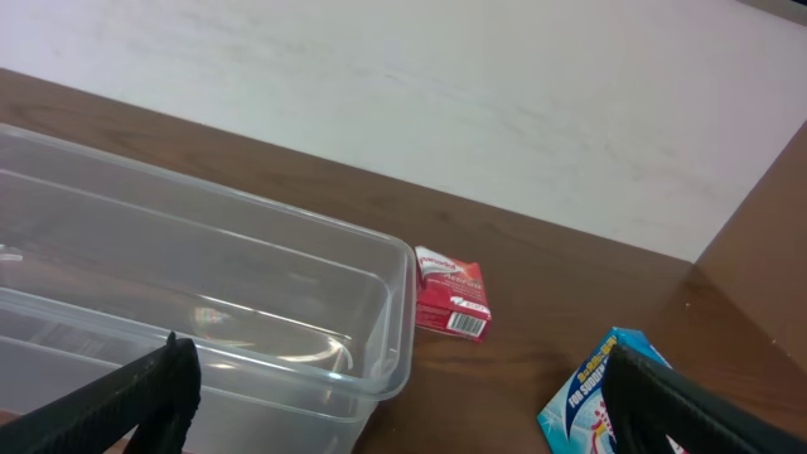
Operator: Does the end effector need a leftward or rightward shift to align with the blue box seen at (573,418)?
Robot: The blue box seen at (573,418)? right.
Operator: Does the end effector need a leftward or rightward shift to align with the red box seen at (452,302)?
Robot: The red box seen at (452,302)? right.
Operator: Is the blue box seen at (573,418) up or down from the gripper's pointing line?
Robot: Move down.
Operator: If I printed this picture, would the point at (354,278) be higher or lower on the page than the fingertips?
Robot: In the picture, the point at (354,278) appears higher than the fingertips.
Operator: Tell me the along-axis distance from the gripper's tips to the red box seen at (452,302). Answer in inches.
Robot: About 8.9 in along the axis.
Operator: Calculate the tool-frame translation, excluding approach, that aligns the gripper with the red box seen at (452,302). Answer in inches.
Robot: Move the gripper 1.7 in to the right and 5.4 in down.
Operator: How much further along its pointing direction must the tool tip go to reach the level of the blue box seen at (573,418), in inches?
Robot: 4.9 in in the pointing direction.
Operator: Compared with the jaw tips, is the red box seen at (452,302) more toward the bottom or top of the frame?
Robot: The red box seen at (452,302) is closer to the top edge than the jaw tips.
